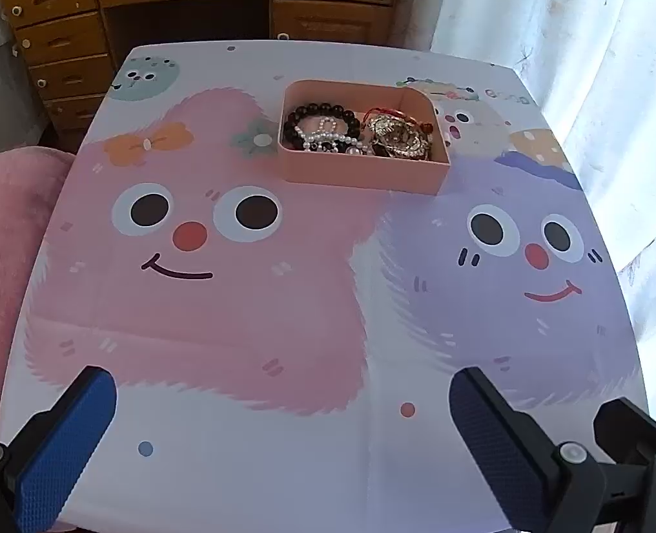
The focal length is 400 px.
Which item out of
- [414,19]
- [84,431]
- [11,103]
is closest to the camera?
[84,431]

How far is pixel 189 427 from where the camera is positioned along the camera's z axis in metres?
0.284

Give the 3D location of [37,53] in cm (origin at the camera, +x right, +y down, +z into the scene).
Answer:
(-90.8, -67.7, 87.3)

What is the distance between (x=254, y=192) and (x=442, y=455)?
0.310 meters

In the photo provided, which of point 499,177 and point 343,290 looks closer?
point 343,290

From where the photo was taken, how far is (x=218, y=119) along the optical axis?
17.79 inches

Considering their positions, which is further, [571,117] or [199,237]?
[571,117]

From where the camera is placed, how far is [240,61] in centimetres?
51.9

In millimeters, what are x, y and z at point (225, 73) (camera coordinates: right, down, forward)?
(-141, -273, 502)

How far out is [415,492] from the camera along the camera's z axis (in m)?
0.278

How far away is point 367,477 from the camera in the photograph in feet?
0.925

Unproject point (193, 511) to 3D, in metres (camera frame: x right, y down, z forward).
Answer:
(-0.098, 0.191, 0.251)

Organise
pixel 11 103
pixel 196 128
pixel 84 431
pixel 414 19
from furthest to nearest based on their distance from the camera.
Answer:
pixel 11 103 > pixel 414 19 > pixel 196 128 > pixel 84 431

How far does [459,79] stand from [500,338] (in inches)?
16.53

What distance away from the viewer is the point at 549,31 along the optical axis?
0.461m

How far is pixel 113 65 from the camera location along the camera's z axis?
99.2cm

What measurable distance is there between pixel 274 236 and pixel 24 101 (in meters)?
1.350

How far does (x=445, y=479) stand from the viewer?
28.5cm

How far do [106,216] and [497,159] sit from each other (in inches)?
18.62

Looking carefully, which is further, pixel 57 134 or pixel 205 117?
pixel 57 134

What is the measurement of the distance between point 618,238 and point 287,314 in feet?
1.392

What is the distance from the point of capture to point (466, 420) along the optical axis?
106 mm

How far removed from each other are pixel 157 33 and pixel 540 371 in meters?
1.271
